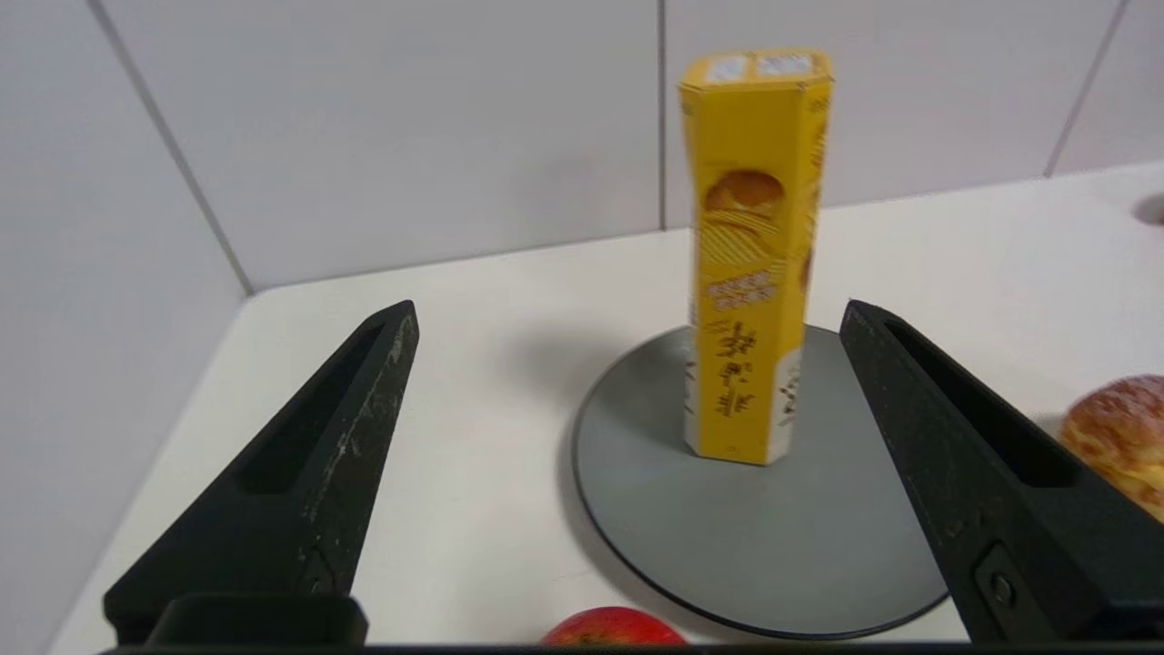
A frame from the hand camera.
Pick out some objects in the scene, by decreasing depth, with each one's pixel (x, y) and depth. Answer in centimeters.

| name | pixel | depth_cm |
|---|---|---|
| gray plate | [825, 540] | 30.2 |
| brown bread bun | [1117, 428] | 28.9 |
| yellow box | [756, 123] | 22.0 |
| red apple | [612, 625] | 21.7 |

